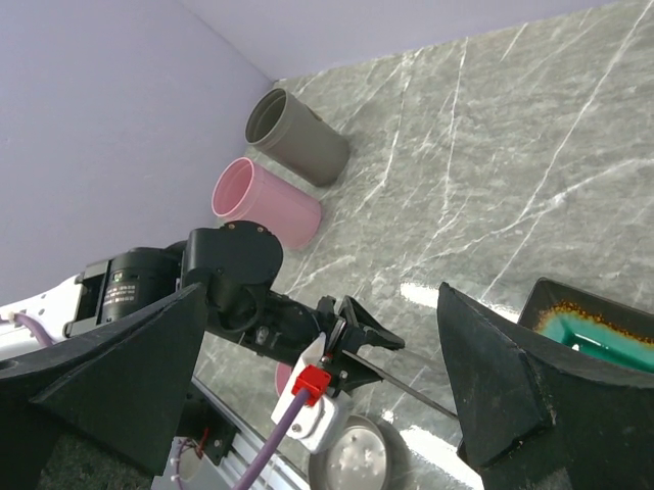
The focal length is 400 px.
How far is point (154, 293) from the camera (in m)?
0.322
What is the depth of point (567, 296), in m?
0.393
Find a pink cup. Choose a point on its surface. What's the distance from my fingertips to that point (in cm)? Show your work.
Where the fingertips would meet: pixel (320, 292), depth: about 14.9 cm
Pink cup: pixel (248, 193), depth: about 60.6 cm
Forward = object depth - fingertip depth = 60.6 - 14.9 = 45.7 cm
Right of the fingertips: about -12.4 cm
Down from the fingertips: about -9.3 cm
Straight-line distance = sqrt(forward^2 + right^2 + down^2) = sqrt(45.7^2 + (-12.4)^2 + (-9.3)^2) = 48.3 cm
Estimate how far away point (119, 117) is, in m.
0.824
